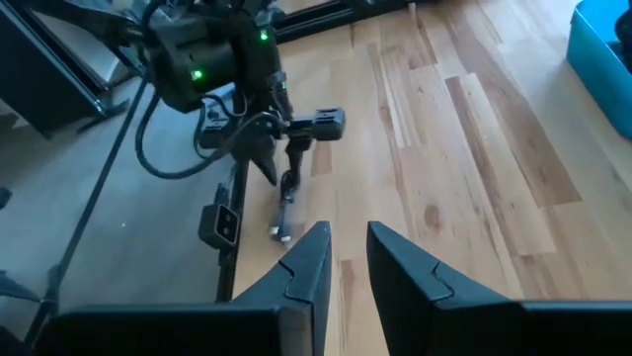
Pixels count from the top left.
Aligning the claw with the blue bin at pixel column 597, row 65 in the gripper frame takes thirty-one centimetres to the right and five centimetres up.
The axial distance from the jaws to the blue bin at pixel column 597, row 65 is thirty centimetres.
